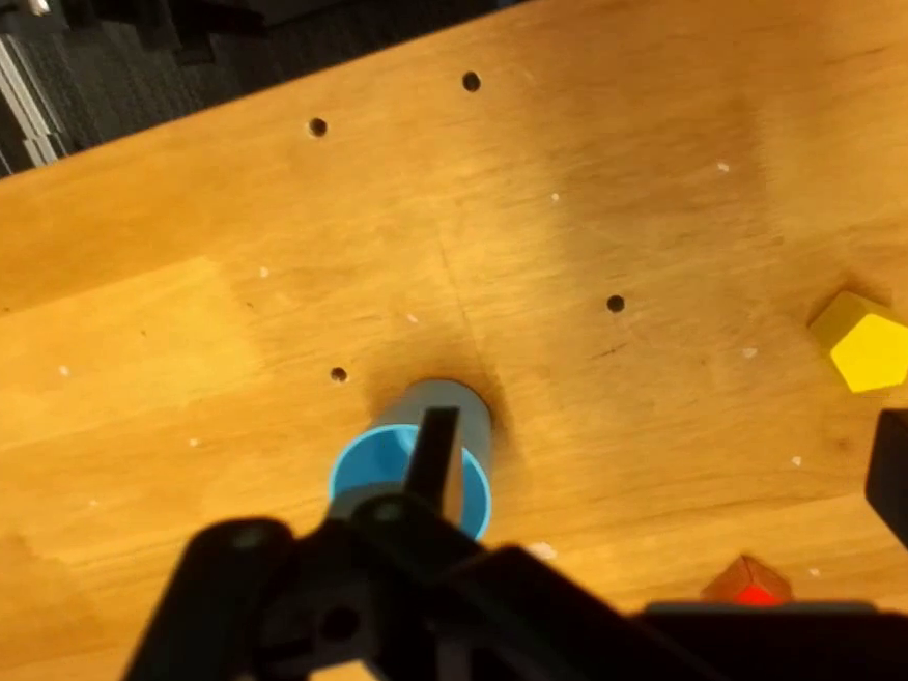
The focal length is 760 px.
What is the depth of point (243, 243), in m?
0.420
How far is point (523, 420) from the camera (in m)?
0.444
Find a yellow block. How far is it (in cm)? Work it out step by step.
Location: (868, 340)
Opposite edges: (826, 308), (904, 380)
Apparent span = √((904 - 826)² + (380 - 308)²) = 106 px
Physical span ≈ 5.2 cm
Depth = focal length · physical span / apparent span = 760 · 5.2 / 106 = 37.3 cm
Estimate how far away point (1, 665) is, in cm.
55.1
